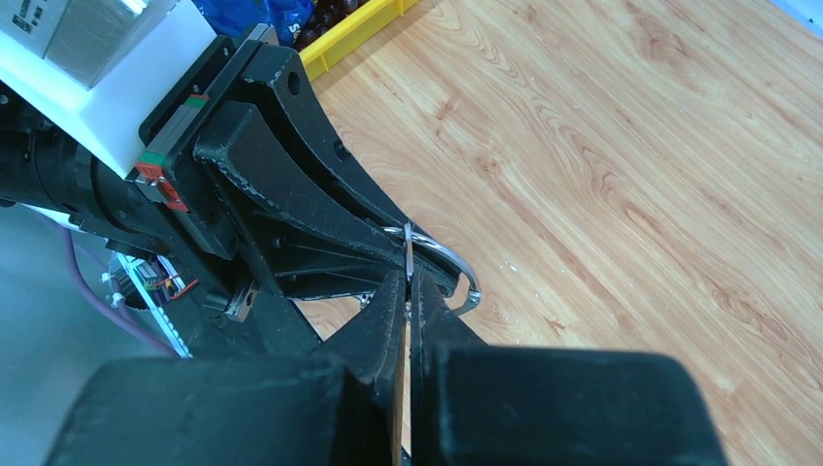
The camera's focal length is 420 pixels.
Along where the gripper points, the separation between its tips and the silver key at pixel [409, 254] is 0.7 inches.
